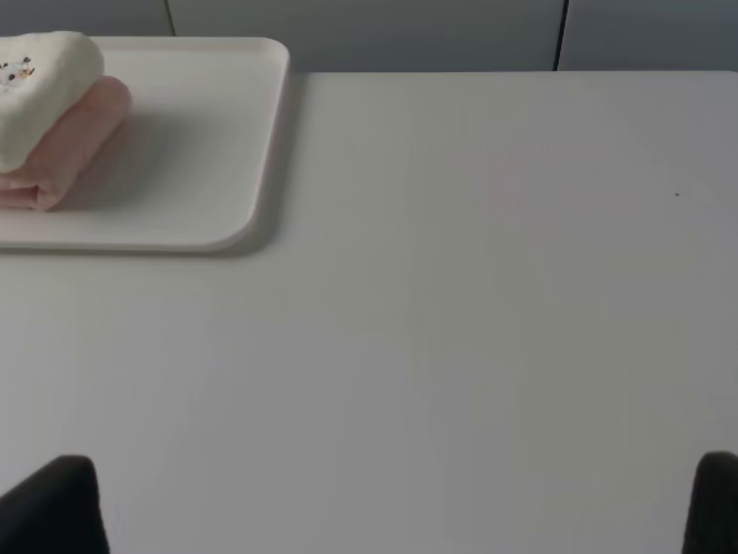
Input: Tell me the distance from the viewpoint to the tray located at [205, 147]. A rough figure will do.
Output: 59 centimetres
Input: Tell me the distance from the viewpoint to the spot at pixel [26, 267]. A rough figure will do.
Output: 50 centimetres
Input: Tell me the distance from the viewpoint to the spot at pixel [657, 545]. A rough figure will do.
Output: 38 centimetres
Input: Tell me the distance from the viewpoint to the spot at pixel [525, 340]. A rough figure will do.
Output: 46 centimetres
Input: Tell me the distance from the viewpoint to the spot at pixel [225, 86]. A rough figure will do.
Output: 64 centimetres
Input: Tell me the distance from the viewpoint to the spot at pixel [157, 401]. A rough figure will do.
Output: 43 centimetres
